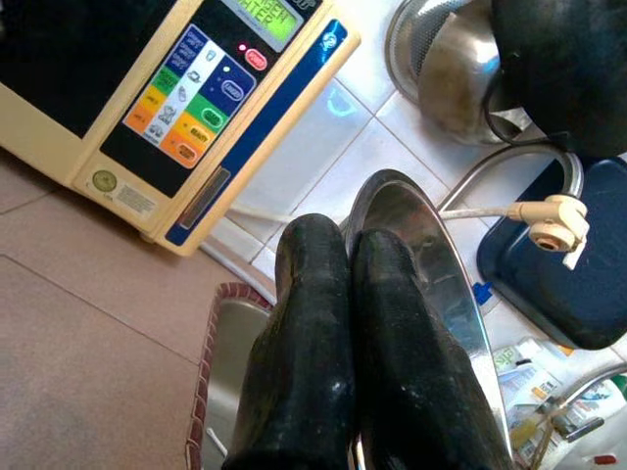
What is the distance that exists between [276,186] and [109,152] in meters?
0.24

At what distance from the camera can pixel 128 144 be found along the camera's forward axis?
328mm

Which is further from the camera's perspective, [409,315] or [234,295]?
[234,295]

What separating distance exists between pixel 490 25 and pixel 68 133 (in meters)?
0.40

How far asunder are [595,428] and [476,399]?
82.2 centimetres

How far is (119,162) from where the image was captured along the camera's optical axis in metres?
0.33

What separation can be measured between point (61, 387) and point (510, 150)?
0.51 m

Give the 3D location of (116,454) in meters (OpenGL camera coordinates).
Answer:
(-0.101, -0.111, -0.200)

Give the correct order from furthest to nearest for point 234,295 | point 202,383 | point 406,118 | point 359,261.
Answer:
point 406,118, point 234,295, point 202,383, point 359,261

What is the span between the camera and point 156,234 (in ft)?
1.19

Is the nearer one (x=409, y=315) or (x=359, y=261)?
(x=409, y=315)

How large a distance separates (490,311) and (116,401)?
58.4 cm

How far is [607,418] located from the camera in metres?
0.67

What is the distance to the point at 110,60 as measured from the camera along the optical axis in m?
0.30

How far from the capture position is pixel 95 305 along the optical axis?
275mm

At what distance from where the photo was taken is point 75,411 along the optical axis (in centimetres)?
20.3

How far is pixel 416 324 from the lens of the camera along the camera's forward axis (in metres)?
0.07

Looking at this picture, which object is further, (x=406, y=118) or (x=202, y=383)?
(x=406, y=118)

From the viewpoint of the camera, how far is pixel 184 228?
360 millimetres

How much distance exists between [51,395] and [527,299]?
1.971ft

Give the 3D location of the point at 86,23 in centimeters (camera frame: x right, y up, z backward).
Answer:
(-17.1, 15.8, -29.3)

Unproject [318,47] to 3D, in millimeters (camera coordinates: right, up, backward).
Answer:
(2, 154, -322)

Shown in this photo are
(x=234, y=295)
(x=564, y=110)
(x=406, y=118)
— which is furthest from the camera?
(x=406, y=118)
